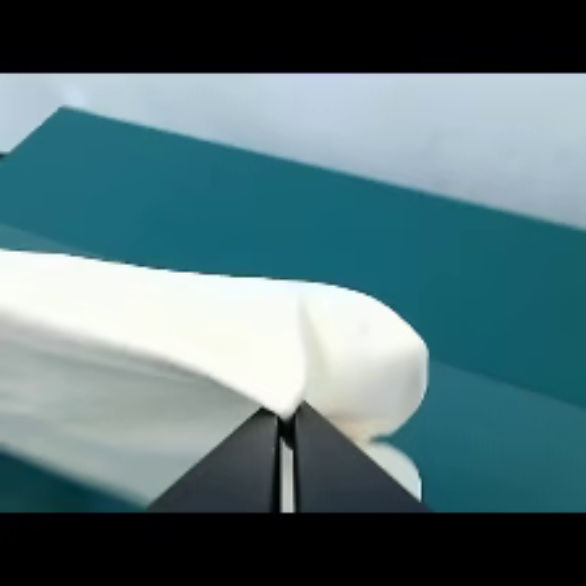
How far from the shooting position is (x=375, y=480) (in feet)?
0.384

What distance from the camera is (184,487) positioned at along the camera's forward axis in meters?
0.111
